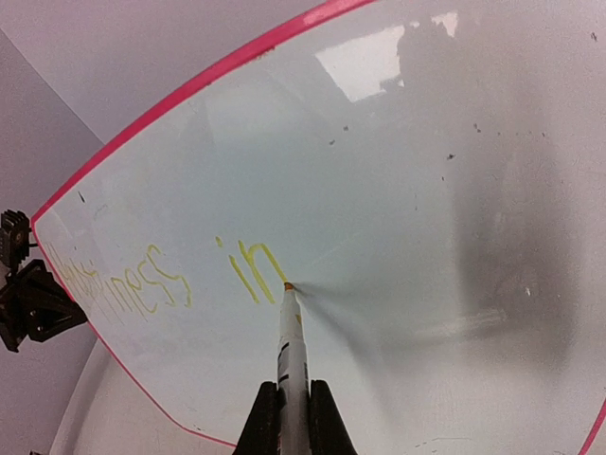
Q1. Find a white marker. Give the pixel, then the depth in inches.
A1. 292,341, 4 in

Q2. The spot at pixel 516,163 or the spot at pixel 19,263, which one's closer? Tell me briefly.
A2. That would be the spot at pixel 516,163.

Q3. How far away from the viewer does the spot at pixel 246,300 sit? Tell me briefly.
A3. Maybe 6 in.

